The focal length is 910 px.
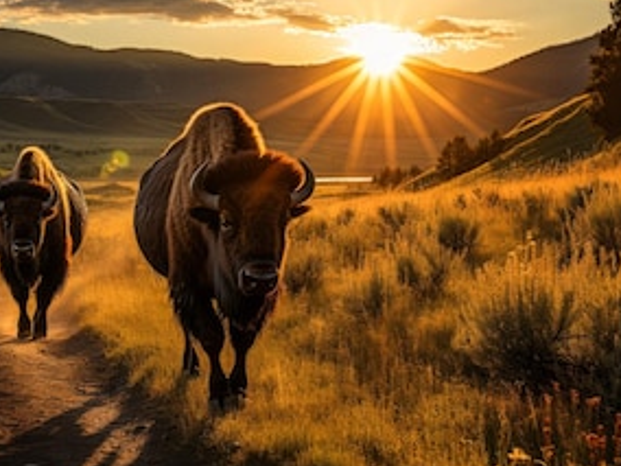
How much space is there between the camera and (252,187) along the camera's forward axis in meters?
7.69

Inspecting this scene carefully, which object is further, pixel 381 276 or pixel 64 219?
pixel 64 219

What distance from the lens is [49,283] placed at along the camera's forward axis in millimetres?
15416

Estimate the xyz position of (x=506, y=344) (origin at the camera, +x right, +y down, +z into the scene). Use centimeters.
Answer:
(160, 91, 729)

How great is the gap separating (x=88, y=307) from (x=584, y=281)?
11468 millimetres

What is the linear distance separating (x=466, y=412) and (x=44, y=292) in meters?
10.3

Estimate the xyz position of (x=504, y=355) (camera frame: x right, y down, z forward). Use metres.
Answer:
(1.58, 1.01, 7.31)

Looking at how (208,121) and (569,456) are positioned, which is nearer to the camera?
(569,456)

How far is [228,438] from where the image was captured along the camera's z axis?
7550 mm

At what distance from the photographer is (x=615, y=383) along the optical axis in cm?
622

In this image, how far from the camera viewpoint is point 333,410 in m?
7.64

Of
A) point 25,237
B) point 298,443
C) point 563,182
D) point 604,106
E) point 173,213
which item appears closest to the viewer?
point 298,443

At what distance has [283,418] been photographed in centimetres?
772

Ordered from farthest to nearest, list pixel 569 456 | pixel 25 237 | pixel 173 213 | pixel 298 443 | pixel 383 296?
1. pixel 25 237
2. pixel 383 296
3. pixel 173 213
4. pixel 298 443
5. pixel 569 456

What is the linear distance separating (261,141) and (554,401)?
4310mm

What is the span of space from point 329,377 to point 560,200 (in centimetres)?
869

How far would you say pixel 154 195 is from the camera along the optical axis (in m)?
11.6

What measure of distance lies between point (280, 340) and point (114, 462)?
3.69 m

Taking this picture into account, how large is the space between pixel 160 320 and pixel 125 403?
3.79 meters

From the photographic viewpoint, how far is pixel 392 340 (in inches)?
381

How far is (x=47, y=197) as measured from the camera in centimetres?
1481

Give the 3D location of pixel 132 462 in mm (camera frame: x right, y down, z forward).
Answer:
(-1438, 1877, 7676)

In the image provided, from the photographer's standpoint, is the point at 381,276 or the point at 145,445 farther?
the point at 381,276
